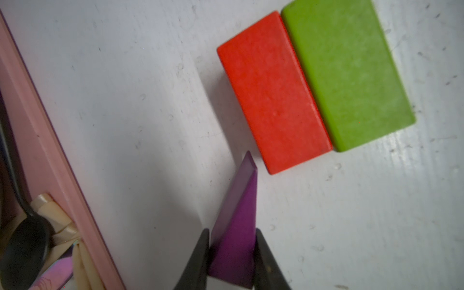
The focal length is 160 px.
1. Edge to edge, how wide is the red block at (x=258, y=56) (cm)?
2.8 cm
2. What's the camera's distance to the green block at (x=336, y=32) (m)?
0.062 m
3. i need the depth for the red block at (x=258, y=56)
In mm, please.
69 mm
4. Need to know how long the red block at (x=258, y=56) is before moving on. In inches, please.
2.3 in
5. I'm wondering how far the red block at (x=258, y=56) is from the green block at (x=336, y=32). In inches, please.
1.2 in
